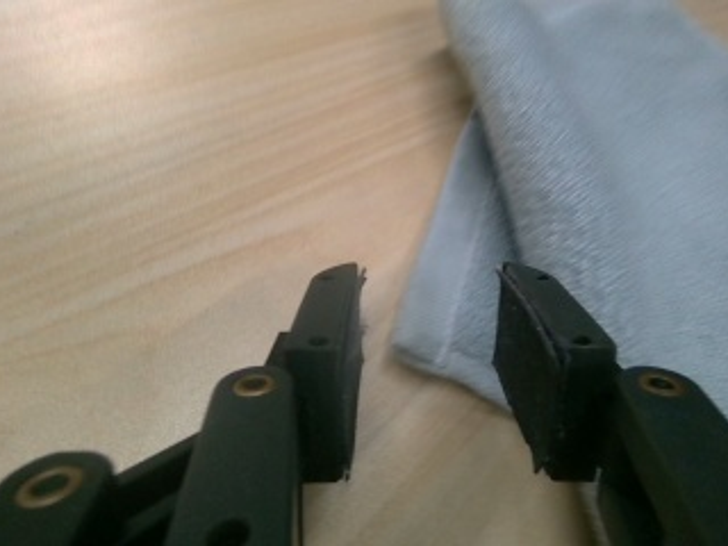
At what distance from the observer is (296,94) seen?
0.170 metres

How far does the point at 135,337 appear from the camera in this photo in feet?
0.372

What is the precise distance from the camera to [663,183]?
19.1 centimetres

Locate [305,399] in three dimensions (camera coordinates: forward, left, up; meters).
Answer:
(0.074, 0.009, -0.019)

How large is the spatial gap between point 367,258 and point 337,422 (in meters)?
0.073

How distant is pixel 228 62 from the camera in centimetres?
16.9

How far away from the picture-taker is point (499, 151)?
5.82 inches

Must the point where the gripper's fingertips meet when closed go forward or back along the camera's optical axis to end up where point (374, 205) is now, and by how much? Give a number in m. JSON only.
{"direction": "forward", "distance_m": 0.040}

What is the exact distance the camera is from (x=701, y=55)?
0.255m

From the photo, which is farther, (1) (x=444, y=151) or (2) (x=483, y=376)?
(1) (x=444, y=151)

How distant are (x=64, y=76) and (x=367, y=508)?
0.146 m

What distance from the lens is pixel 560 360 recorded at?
71 mm

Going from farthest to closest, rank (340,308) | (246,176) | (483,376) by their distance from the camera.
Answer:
1. (246,176)
2. (483,376)
3. (340,308)

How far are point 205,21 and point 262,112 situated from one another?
48 mm

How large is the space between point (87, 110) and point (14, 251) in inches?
1.95

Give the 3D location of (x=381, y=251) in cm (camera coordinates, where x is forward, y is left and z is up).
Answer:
(14.4, -0.5, 0.6)

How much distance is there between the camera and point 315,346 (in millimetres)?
74

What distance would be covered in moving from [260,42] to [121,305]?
0.113 metres

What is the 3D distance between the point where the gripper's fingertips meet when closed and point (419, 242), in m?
0.040

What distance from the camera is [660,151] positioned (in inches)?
7.97

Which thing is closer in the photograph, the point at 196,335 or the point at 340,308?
the point at 340,308

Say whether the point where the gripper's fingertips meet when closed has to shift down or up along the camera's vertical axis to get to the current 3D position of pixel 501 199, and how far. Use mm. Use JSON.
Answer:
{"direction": "up", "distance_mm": 32}

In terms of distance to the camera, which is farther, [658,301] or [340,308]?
[658,301]

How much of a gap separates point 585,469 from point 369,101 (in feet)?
0.468

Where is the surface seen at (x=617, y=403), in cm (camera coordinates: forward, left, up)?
(6.7, -3.5, -1.8)

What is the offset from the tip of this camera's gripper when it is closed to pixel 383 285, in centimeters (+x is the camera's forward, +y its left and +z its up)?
(2.5, 0.8, 0.4)

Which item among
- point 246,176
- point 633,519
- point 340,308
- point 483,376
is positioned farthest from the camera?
point 246,176
